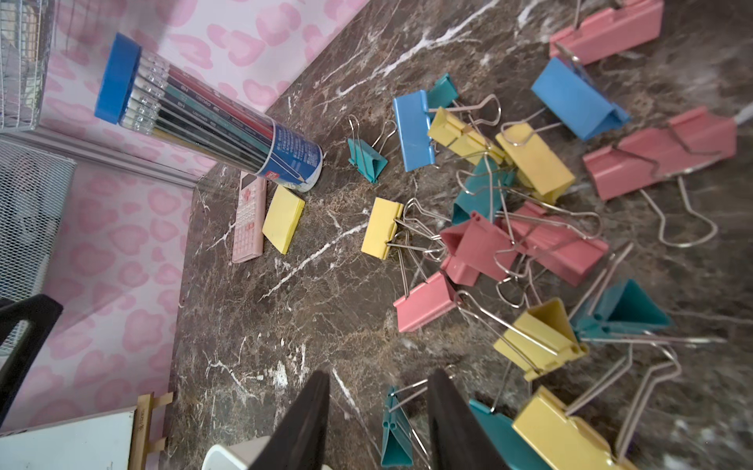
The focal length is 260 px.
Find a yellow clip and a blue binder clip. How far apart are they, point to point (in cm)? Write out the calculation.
Yellow clip: at (385, 211), depth ~ 24.4 cm
Blue binder clip: at (563, 87), depth ~ 16.0 cm
Gap in the image plane ~ 12.2 cm
Depth gap = 24.4 - 16.0 = 8.4 cm
Total distance = sqrt(gap in the image plane**2 + depth gap**2) = sqrt(12.2**2 + 8.4**2) = 14.8 cm
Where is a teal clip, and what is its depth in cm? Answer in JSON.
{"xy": [395, 434], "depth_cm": 17.1}
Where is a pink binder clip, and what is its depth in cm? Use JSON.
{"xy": [613, 30], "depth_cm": 15.4}
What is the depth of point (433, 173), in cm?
23.7
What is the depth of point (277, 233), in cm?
38.1
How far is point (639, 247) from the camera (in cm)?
14.4
